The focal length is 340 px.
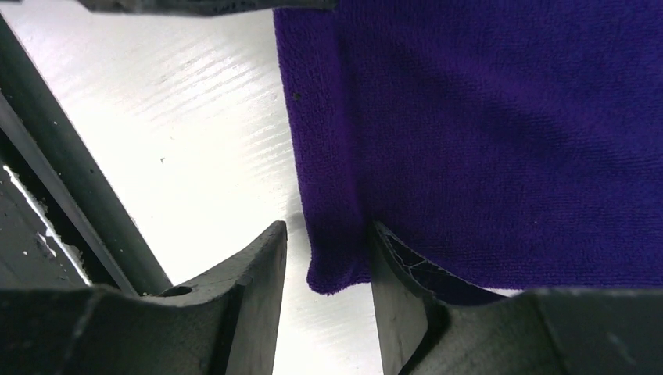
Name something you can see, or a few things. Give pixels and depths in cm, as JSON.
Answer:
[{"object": "purple towel", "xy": [484, 117], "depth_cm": 13.1}]

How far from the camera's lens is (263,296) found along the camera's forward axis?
93mm

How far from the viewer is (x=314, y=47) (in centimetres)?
12.8

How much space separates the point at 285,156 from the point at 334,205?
0.03m

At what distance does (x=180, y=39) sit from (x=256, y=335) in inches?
4.87

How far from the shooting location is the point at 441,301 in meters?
0.06

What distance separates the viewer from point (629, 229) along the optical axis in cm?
13.4

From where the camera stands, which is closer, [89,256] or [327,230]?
[327,230]

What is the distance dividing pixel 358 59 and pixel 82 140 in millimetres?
137

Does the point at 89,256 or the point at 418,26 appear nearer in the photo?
the point at 418,26

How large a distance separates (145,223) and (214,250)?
38 millimetres

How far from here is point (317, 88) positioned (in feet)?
0.43

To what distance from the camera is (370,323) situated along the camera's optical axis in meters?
0.17

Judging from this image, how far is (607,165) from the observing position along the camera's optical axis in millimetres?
130

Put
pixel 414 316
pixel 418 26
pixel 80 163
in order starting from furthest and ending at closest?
pixel 80 163 > pixel 418 26 > pixel 414 316

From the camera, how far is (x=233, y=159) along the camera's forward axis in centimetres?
15.5

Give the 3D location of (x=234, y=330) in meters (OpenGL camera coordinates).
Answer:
(-0.019, -0.028, -0.066)

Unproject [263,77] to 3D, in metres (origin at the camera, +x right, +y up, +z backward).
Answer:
(-0.028, 0.047, -0.143)
